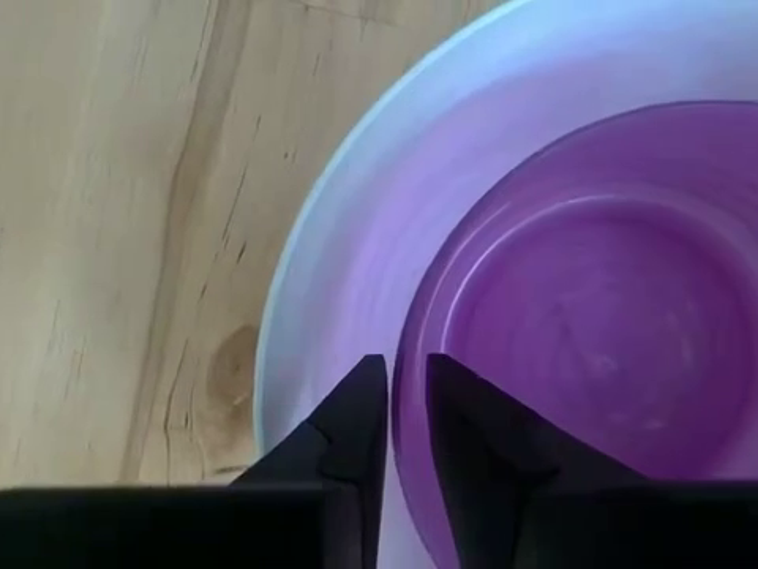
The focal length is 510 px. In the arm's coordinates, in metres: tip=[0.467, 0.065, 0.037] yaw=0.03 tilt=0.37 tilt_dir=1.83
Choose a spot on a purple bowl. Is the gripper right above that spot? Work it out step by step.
Purple bowl: at (640, 290)
Spot straight below the gripper: (405, 350)
Error right in the image ≈ 0.060 m
Error up in the image ≈ 0.017 m
Image right, in the arm's axes = (cos(yaw), sin(yaw)) = (cos(0.03), sin(0.03)) = (1.000, 0.030)
Image up, in the arm's axes = (-sin(yaw), cos(yaw)) = (-0.030, 1.000)
Move = error right × image right + error up × image up = 0.060 × (1.000, 0.030) + 0.017 × (-0.030, 1.000) = (0.059, 0.019) m
New position = tip + move = (0.467, 0.065) + (0.059, 0.019) = (0.526, 0.084) m
Distance to move = √(0.059² + 0.019²) = 0.062 m
Lined up (within 0.02 m)? 0.062 ≥ 0.02, so no
